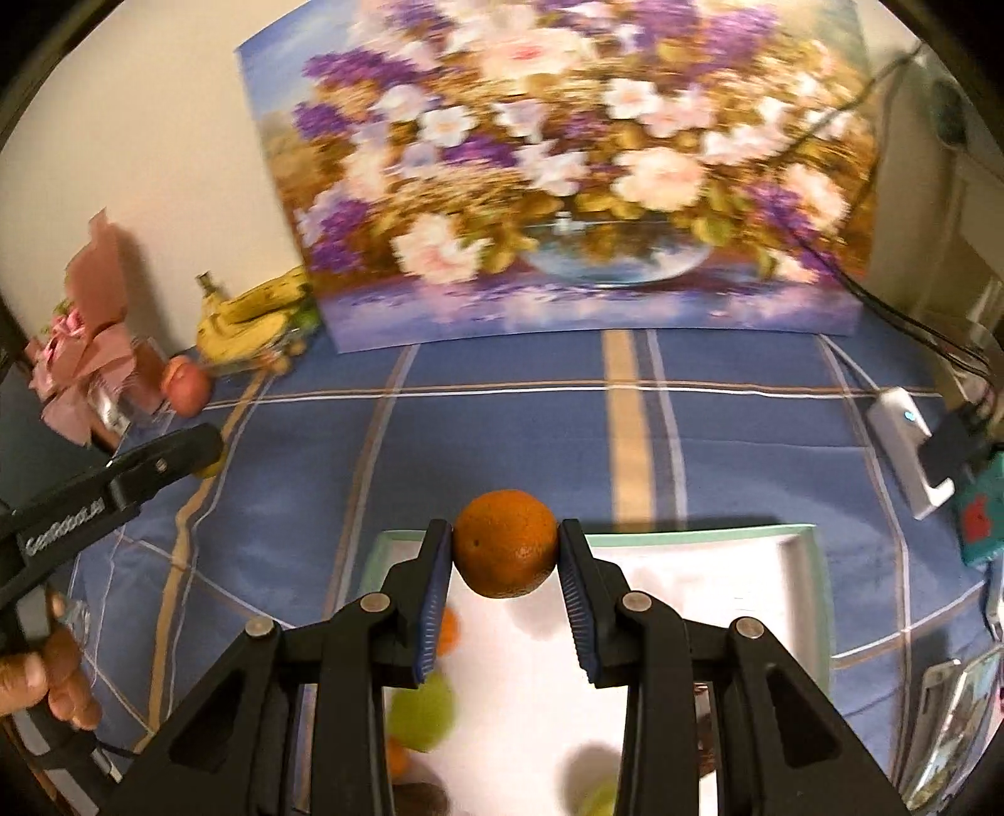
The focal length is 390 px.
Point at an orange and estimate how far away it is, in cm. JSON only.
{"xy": [507, 531], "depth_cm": 11.0}
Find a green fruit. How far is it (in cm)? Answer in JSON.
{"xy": [420, 718], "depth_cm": 16.4}
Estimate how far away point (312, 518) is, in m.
0.29
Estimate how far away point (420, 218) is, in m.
0.30
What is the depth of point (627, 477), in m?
0.26
